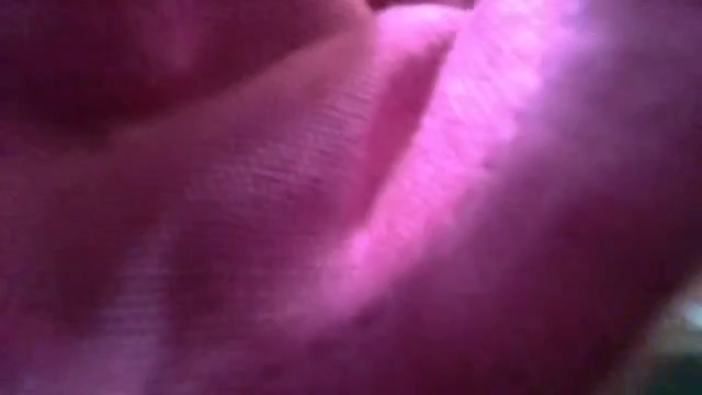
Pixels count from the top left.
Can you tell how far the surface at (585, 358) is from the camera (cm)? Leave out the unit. 3.5
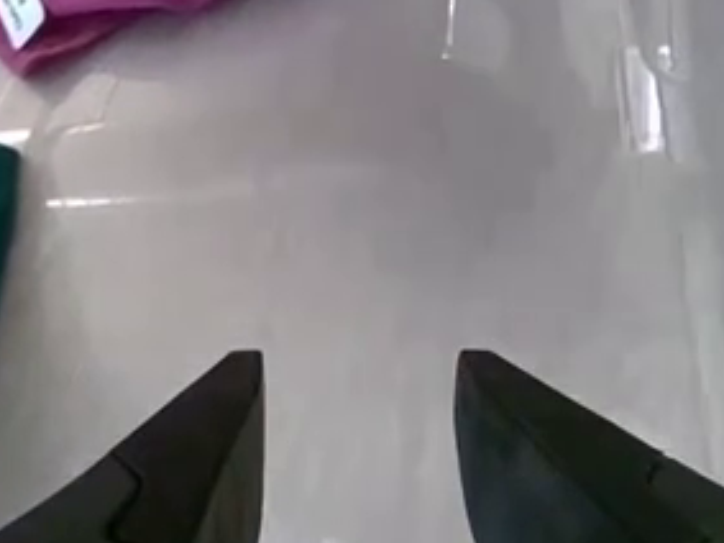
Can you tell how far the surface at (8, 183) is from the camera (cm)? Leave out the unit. 34.4
